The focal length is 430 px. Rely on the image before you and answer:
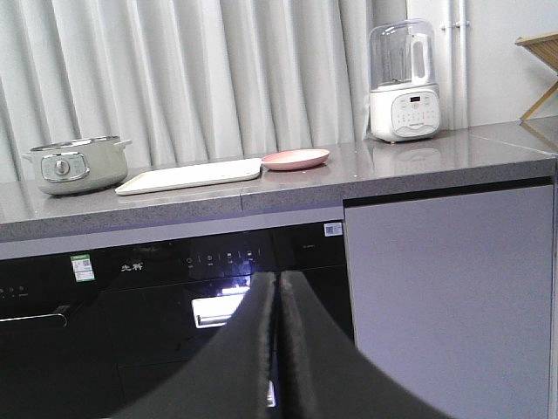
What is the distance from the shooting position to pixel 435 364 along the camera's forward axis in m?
1.08

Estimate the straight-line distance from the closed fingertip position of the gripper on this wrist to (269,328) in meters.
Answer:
0.03

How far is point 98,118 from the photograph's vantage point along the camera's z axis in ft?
5.19

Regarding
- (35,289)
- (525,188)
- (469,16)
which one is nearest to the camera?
(525,188)

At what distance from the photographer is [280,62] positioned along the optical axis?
1.53 meters

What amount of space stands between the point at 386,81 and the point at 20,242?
1166mm

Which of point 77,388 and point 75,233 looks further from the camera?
point 77,388

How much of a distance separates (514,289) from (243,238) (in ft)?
2.12

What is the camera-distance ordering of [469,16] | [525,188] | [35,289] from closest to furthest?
[525,188] → [35,289] → [469,16]

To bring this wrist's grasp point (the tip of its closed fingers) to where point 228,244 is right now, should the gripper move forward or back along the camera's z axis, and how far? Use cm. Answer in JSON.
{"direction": "forward", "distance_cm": 88.9}

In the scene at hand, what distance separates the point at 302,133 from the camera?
1562 millimetres

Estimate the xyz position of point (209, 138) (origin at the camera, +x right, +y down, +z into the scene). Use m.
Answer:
(-0.257, -0.214, 1.598)

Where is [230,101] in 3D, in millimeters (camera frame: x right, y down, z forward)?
(-173, -335, 1534)

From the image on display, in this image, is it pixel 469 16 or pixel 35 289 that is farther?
pixel 469 16

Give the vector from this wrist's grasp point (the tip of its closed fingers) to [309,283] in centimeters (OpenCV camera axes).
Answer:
(7.1, 17.8, 91.1)

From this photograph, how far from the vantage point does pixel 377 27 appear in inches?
54.50

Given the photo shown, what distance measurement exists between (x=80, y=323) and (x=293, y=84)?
99.3 cm

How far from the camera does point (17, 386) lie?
1.10 meters

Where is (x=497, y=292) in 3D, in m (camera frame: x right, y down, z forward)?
(0.511, 0.227, 1.024)

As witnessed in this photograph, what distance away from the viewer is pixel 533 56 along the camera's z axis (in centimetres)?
148.5

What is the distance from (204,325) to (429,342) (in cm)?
55.1

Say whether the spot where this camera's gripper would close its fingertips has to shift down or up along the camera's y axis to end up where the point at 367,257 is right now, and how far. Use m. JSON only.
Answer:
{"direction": "down", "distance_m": 0.114}

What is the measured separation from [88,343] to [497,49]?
1.54 meters

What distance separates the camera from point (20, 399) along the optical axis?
110.8 centimetres

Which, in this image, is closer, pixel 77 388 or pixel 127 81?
pixel 77 388

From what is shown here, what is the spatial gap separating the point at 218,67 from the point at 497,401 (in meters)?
1.30

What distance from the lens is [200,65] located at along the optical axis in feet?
5.02
